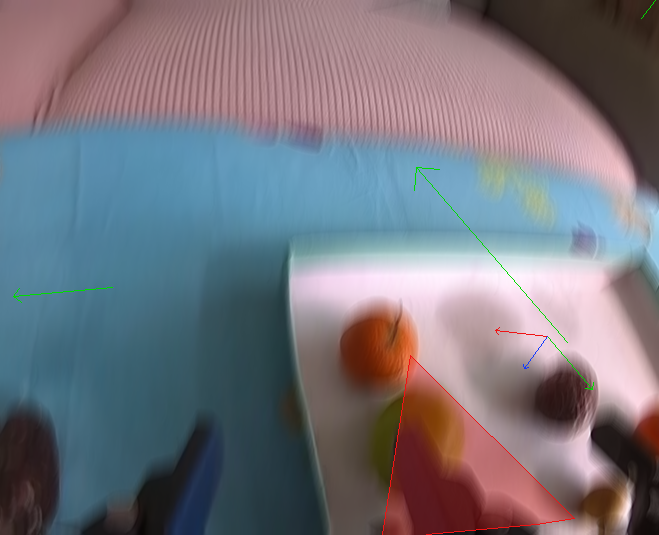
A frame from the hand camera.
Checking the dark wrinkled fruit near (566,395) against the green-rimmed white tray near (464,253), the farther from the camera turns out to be the green-rimmed white tray.
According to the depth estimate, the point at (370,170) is 11.3 inches from the camera.
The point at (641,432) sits 7.4 inches from the camera.
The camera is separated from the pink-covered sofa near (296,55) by 15.1 inches.
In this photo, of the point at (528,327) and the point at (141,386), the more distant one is the point at (528,327).
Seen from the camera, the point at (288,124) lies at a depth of 13.2 inches.
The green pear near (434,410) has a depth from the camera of 5.9 inches.
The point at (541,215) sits 12.2 inches from the camera.
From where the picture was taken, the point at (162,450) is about 5.9 inches away.
